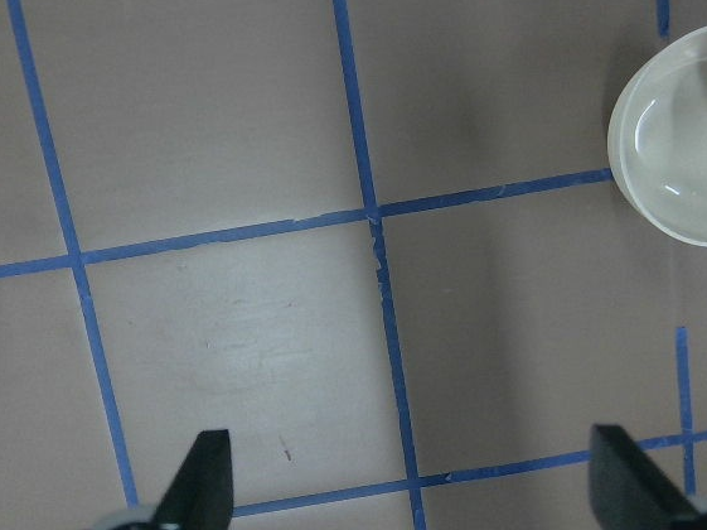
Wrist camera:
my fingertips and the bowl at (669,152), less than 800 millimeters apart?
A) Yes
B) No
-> A)
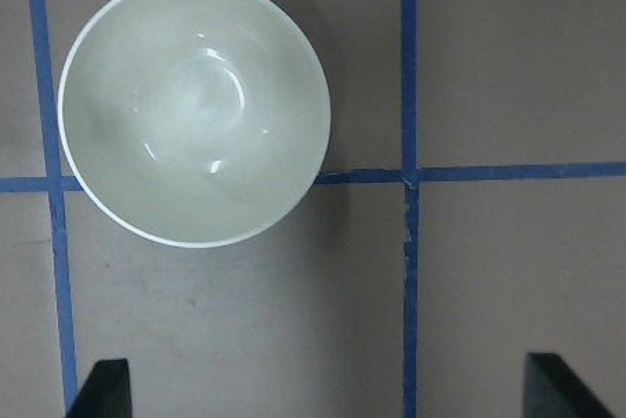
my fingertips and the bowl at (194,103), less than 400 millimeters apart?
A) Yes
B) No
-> A)
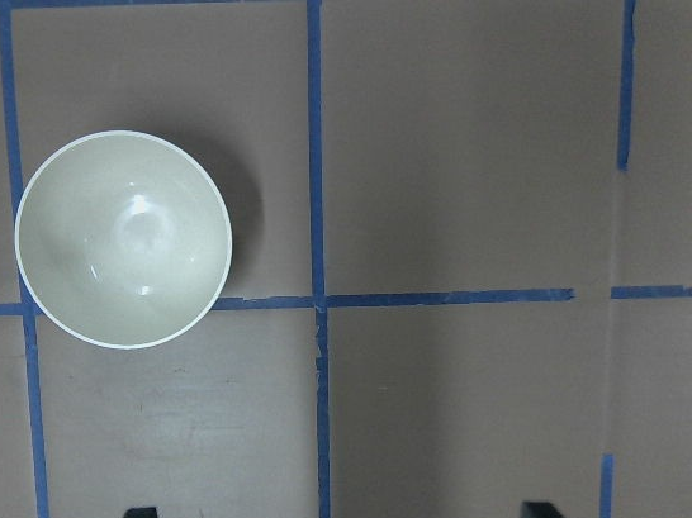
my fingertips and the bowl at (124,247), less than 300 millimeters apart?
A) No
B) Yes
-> A)
